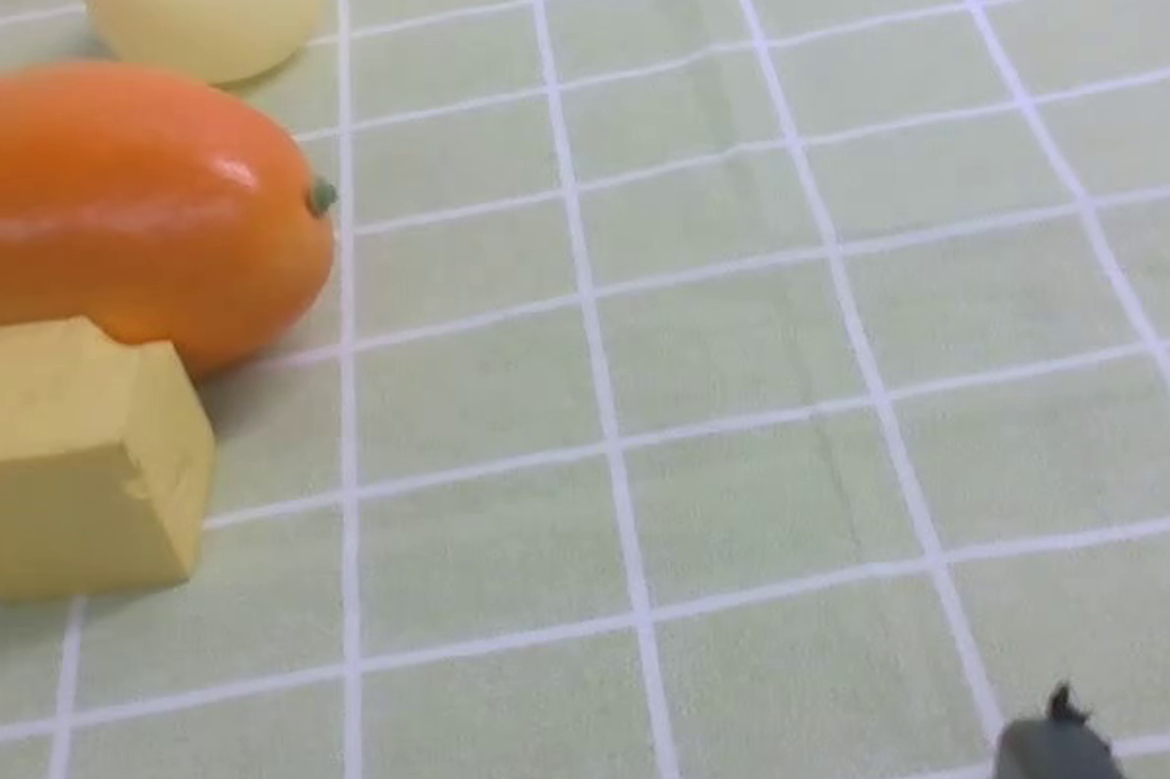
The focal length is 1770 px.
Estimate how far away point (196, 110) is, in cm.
33.4
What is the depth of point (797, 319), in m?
0.340
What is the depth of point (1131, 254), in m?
0.337
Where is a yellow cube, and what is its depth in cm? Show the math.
Position in the image: (71, 436)
Edges: (52, 323), (80, 593)
Size in the image = √((80 - 52)² + (593 - 323)²) = 271 px
Actual size ≈ 4.9 cm
Distance from the camera = focal length × actual size / size in the image = 1770 × 4.9 / 271 = 32.0 cm
